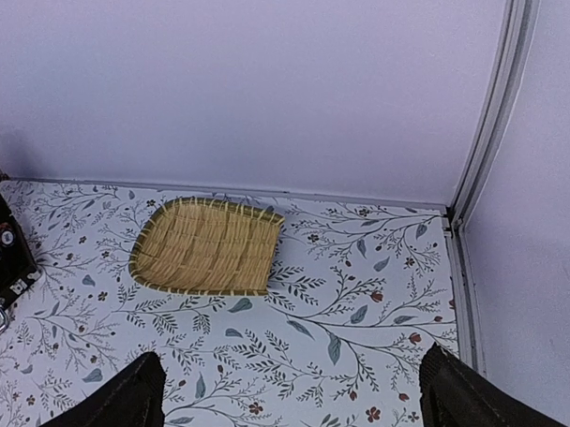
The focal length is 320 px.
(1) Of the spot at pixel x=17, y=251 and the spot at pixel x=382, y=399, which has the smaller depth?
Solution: The spot at pixel x=382, y=399
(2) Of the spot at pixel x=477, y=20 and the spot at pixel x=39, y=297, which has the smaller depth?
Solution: The spot at pixel x=477, y=20
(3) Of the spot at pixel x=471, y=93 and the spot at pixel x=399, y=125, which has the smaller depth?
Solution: The spot at pixel x=471, y=93
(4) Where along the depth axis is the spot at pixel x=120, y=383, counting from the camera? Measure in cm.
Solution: 7.0 cm
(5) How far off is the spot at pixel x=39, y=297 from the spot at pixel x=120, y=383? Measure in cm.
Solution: 51.0 cm
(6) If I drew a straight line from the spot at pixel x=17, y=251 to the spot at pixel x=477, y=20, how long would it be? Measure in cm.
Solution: 83.2 cm
